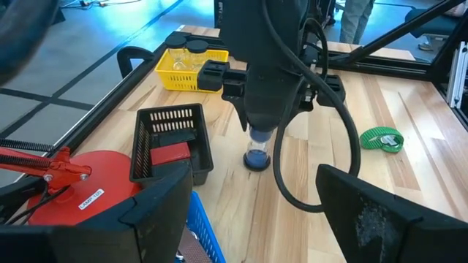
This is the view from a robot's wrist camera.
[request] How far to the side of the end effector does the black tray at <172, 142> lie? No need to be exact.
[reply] left 121 millimetres
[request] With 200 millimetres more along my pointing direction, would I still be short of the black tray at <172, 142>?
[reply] yes
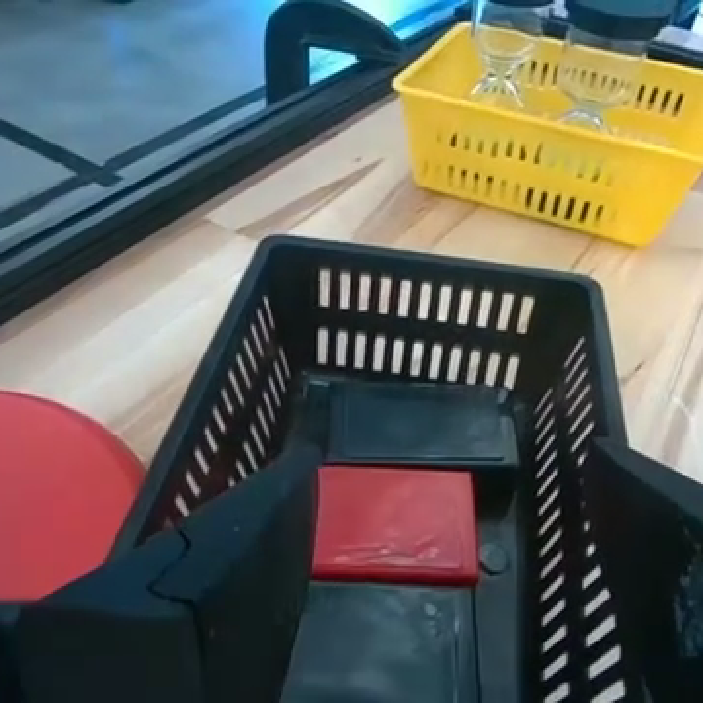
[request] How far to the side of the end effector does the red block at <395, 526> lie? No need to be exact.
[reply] left 12 millimetres
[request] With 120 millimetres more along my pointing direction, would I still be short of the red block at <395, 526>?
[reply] no
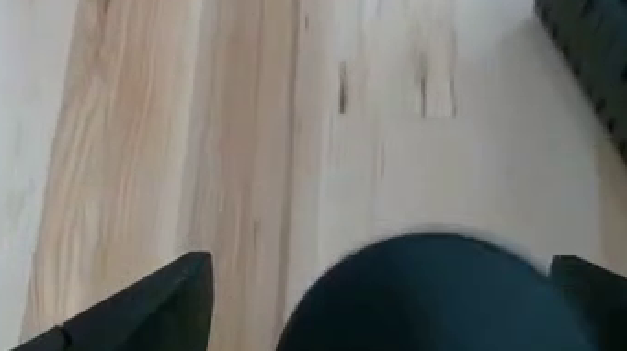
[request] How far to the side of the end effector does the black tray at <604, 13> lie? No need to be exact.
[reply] right 61 millimetres
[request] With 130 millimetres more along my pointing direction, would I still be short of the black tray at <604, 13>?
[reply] no
